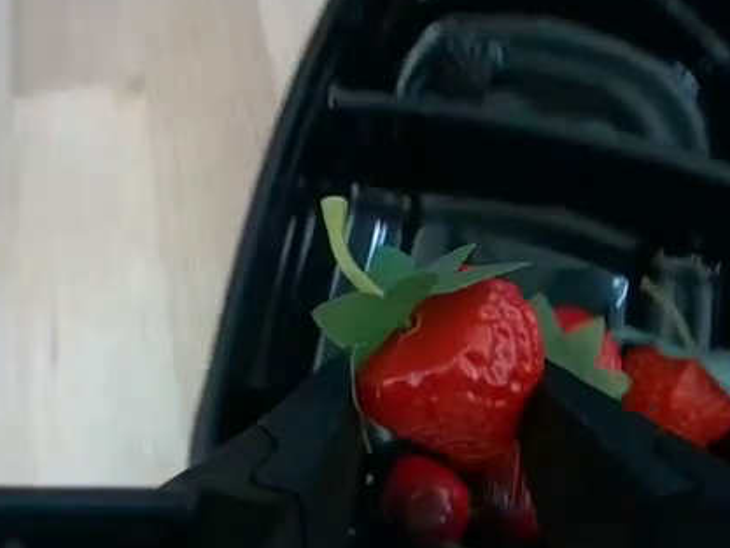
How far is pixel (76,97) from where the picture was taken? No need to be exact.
Looks like 21 centimeters.
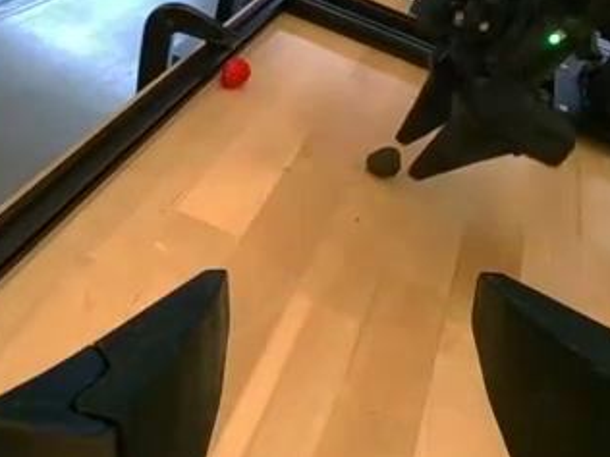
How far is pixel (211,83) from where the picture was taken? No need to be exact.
Looks like 54 centimeters.
